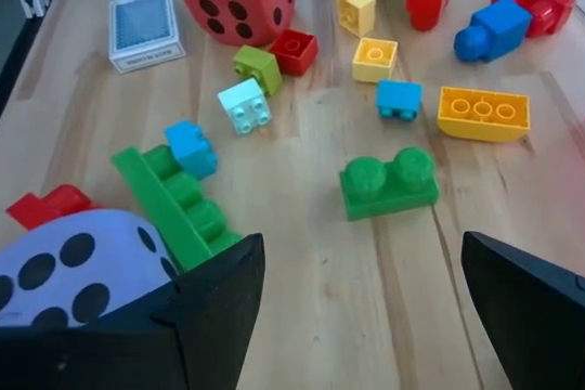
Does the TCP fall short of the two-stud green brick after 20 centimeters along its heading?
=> nope
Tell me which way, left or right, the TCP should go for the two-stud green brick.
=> right
